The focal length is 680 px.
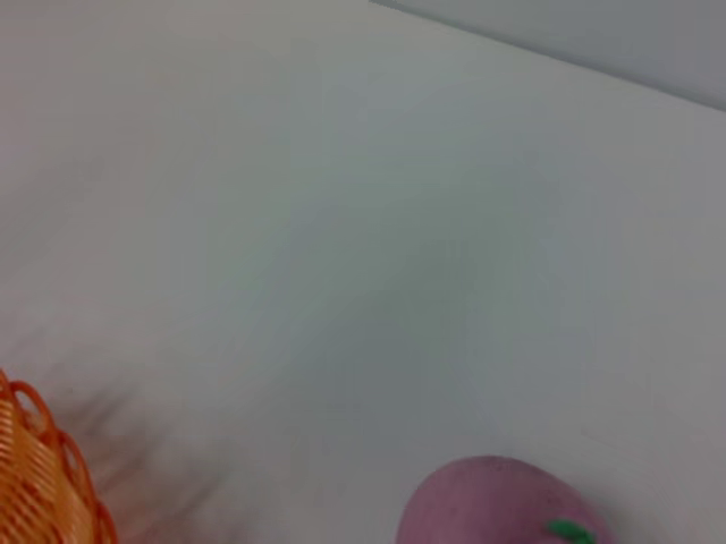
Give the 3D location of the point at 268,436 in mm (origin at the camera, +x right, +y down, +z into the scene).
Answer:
(-38, 61, 259)

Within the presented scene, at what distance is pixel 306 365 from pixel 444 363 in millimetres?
55

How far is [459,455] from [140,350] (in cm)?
14.3

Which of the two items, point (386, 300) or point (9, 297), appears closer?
point (386, 300)

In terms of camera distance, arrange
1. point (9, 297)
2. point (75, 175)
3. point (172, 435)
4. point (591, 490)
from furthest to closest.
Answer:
point (75, 175) > point (9, 297) > point (172, 435) > point (591, 490)

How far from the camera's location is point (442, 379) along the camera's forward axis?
10.30 inches

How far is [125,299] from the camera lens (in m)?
0.314

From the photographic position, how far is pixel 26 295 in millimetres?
326

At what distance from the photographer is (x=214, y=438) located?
0.860ft

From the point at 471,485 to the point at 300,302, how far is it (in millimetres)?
129

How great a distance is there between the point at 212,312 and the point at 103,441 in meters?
0.067

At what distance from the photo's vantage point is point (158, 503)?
0.250 metres

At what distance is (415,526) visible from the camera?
0.194 meters

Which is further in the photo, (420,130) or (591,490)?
(420,130)

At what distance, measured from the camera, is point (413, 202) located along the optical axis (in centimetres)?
32.2

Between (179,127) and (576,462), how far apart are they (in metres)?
0.277

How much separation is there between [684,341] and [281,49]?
286 mm

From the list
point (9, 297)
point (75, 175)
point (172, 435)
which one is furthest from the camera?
point (75, 175)

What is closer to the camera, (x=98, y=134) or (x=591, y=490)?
(x=591, y=490)

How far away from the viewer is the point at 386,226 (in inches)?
12.41

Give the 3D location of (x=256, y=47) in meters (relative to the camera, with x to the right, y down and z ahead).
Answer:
(-0.070, -0.140, 0.426)

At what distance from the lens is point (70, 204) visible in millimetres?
362

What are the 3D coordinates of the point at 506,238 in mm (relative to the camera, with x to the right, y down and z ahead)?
(59, -15, 299)
